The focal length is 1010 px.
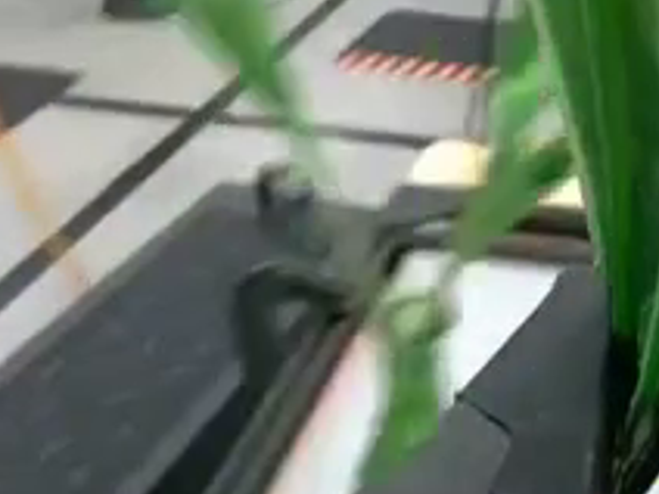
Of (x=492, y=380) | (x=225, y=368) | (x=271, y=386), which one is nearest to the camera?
(x=492, y=380)

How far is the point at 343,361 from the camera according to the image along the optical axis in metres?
0.600

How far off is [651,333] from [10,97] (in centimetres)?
321.5

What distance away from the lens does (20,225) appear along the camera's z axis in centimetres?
251.0

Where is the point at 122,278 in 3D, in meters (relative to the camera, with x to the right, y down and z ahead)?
(-0.222, 0.032, 1.205)

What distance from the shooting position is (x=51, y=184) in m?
2.661

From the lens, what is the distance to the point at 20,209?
2566 millimetres

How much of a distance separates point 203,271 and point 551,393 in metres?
1.138

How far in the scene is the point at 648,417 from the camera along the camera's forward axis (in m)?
0.089

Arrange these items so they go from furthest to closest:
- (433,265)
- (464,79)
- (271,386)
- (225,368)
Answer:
1. (464,79)
2. (225,368)
3. (433,265)
4. (271,386)

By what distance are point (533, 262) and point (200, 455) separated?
0.444m

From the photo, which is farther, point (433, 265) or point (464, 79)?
point (464, 79)

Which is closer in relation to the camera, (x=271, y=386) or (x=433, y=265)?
(x=271, y=386)

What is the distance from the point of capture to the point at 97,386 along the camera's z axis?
1.053 meters

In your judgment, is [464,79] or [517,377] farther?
[464,79]

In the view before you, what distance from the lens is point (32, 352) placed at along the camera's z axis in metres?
1.111

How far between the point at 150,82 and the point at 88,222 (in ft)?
2.558

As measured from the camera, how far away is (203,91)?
10.049 ft

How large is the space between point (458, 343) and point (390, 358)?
0.174 metres

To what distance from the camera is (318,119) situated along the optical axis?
2855 millimetres

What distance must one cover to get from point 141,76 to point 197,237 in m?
2.039

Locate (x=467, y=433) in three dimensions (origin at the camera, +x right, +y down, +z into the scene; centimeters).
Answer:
(1.0, 1.3, 7.0)

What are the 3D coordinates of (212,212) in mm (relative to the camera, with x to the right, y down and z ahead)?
(-137, -45, 1315)
